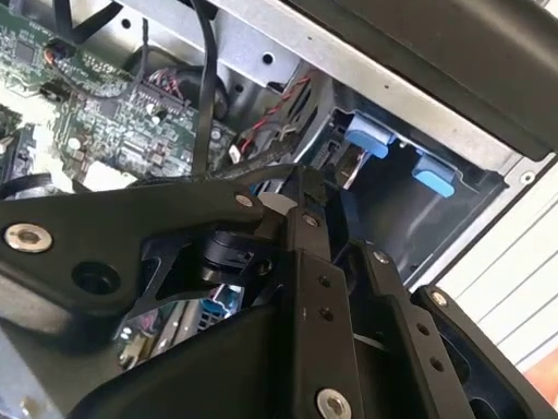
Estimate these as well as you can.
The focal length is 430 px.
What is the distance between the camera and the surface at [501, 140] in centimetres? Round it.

14cm.

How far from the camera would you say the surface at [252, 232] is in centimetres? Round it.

11cm.

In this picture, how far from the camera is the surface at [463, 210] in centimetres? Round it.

17cm.

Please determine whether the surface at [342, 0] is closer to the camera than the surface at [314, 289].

No.

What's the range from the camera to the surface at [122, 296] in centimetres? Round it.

7cm.

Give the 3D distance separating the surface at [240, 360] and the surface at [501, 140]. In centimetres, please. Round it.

12cm.

